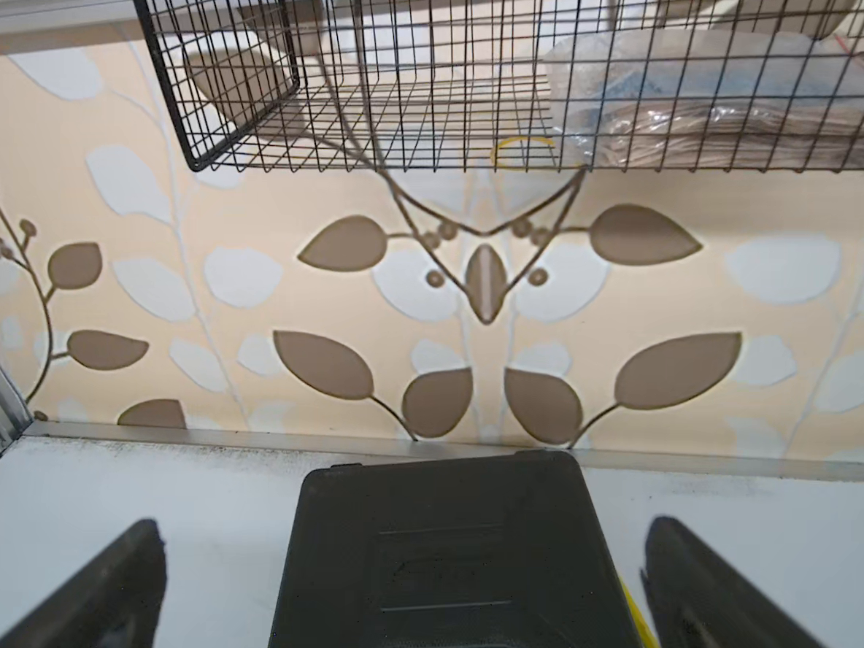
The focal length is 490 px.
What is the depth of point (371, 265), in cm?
43.5
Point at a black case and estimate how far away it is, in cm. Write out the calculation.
Location: (452, 604)
Endpoints: (281, 584), (619, 584)
Size in the image = 619 - 281 = 338 px
Real size: about 22.7 cm
Depth = focal length * real size / size in the image = 490 * 22.7 / 338 = 32.9 cm
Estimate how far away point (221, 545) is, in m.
0.45
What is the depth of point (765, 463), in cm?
45.2
